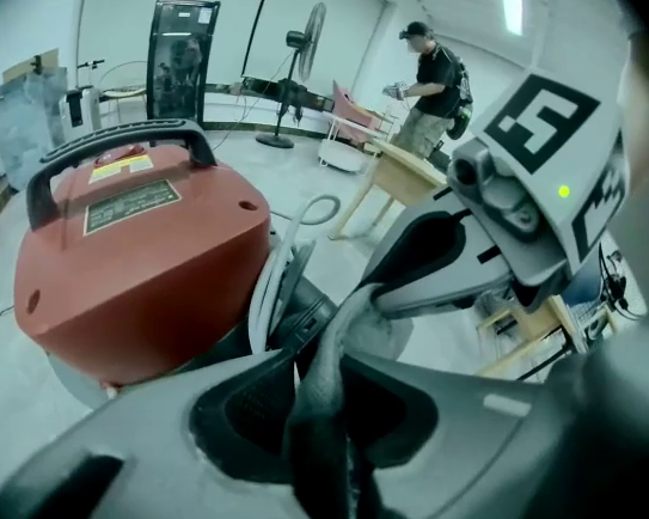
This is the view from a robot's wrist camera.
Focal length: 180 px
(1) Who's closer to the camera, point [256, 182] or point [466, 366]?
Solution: The nearer one is point [466, 366].
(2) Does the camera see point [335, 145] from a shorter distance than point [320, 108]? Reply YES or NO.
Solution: YES.
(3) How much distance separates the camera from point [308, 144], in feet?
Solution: 6.8 feet.
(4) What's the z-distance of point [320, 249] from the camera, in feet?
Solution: Roughly 2.6 feet from the viewpoint.
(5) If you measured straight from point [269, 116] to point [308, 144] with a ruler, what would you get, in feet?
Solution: They're about 2.0 feet apart.
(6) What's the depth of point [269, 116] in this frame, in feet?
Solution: Around 6.0 feet.
